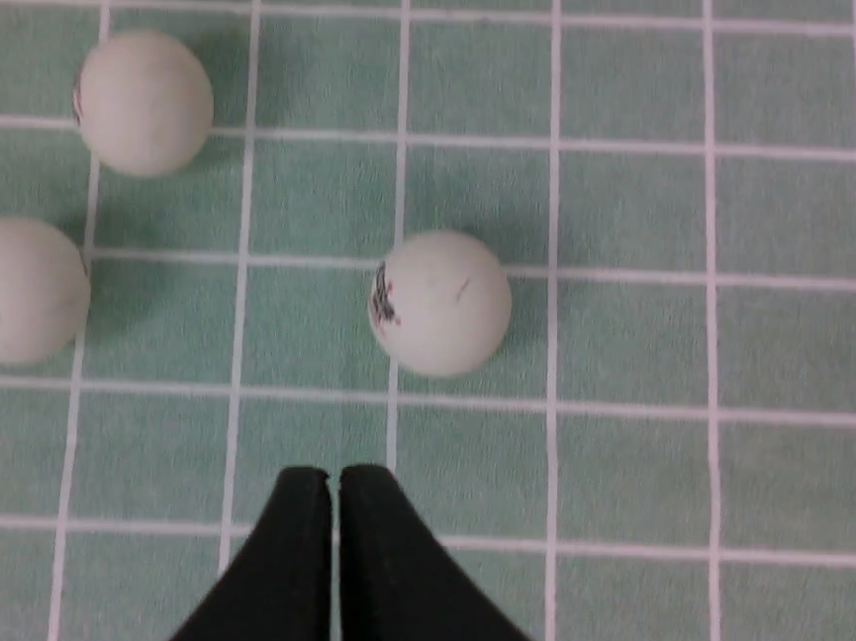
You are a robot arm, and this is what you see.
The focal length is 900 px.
What depth does the camera see the logo ball near <442, 303> at? I need it in inches. No need to be exact.
About 10 in.

Tell me if the logo ball near <442, 303> would slide into a 0.9 in opening without touching the sides. Yes or no?
No.

